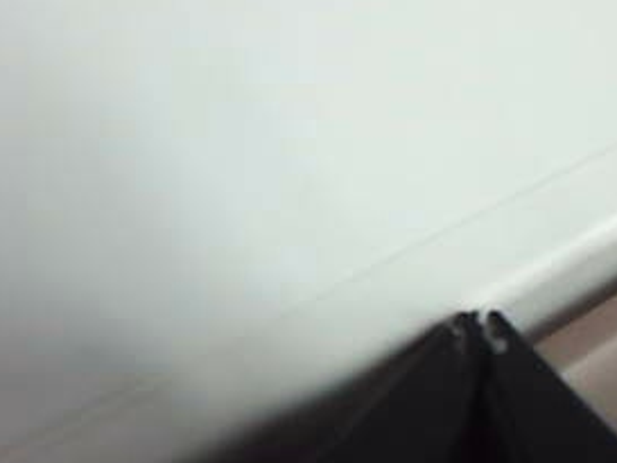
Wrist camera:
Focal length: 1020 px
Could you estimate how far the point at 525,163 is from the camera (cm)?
14.9 cm
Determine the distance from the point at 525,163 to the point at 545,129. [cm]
0.8 cm
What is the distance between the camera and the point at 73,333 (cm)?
13.4 cm
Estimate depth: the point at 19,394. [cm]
12.9 cm
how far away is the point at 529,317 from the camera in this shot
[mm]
149 mm
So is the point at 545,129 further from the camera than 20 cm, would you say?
no
